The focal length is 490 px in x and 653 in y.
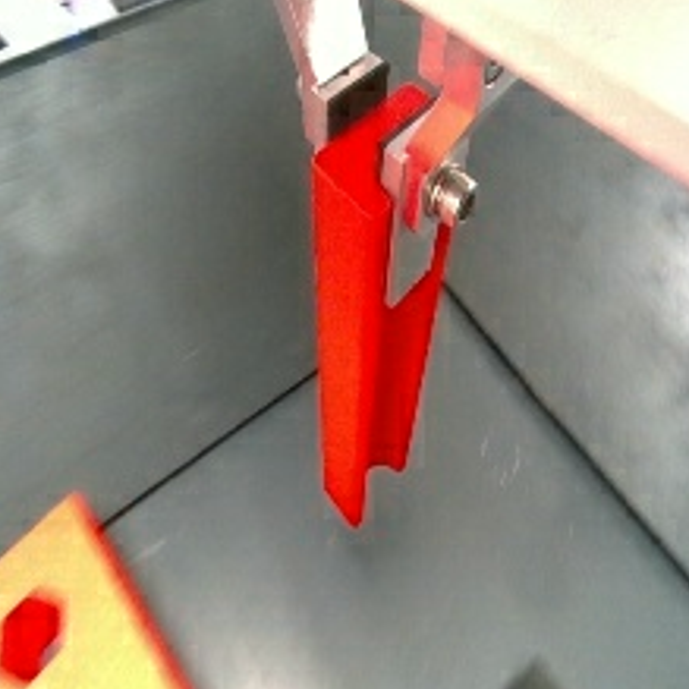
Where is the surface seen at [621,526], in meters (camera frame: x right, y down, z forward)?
(0.190, 0.094, 0.337)

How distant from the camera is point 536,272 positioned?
37.9 centimetres

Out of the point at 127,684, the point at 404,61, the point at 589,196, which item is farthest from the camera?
the point at 404,61

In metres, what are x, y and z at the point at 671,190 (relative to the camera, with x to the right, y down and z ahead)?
(0.222, -0.079, 0.333)

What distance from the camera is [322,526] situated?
1.092 ft

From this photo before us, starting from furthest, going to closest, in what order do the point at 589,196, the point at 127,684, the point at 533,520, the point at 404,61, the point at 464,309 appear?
the point at 464,309
the point at 404,61
the point at 589,196
the point at 533,520
the point at 127,684

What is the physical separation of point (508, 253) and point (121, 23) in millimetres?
302

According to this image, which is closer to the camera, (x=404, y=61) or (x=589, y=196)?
(x=589, y=196)

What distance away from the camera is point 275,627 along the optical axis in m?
0.30

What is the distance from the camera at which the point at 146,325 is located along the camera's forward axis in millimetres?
323

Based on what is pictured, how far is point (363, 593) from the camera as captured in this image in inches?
12.36

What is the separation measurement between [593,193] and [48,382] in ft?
1.26

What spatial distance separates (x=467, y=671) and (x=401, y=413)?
15.3 cm

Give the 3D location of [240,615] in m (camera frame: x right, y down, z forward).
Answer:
(-0.065, 0.127, 0.306)

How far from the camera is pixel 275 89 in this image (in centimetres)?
34.7

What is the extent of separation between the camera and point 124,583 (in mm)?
279

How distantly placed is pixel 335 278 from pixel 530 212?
281mm

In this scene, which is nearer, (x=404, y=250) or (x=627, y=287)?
(x=404, y=250)

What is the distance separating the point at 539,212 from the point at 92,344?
328 millimetres

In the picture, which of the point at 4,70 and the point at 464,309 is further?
the point at 464,309

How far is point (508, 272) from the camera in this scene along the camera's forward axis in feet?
1.29

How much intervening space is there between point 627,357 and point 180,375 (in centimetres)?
30.8

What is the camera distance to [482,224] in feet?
1.33
